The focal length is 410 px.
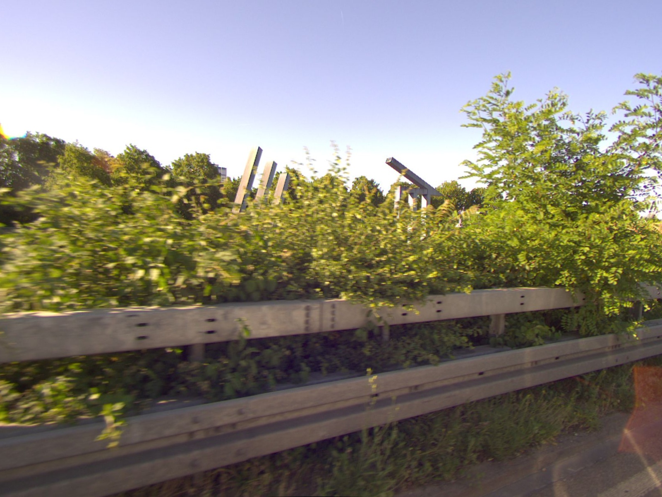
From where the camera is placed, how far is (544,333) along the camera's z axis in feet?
12.3

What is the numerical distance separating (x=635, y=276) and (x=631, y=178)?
100cm

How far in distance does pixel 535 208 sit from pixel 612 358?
5.06 ft

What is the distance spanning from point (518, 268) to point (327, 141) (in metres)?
2.26

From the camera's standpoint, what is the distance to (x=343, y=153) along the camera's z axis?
2.63 m

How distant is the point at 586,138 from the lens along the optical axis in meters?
4.06

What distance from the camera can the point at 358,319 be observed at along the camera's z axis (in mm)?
2588

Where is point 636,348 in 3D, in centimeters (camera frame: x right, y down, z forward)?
(310, 98, 423)

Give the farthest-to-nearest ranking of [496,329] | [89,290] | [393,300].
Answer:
[496,329] → [393,300] → [89,290]

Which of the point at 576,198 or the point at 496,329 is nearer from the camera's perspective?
the point at 496,329

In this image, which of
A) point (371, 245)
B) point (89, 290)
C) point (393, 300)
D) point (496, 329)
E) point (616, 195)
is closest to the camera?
point (89, 290)

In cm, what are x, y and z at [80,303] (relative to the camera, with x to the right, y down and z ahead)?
(-121, 25, 192)

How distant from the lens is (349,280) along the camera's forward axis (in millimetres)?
2606

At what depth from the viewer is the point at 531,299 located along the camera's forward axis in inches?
145

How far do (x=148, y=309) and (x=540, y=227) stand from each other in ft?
11.4

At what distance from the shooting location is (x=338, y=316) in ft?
8.29

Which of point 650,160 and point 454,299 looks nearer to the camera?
point 454,299

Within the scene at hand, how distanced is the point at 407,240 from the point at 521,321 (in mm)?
1712

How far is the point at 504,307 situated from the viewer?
11.3 ft

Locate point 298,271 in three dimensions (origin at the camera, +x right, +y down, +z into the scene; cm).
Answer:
(-23, 16, 287)

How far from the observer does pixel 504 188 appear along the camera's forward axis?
426 cm

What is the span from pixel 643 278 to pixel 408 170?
62.2m

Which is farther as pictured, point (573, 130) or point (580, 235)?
point (573, 130)
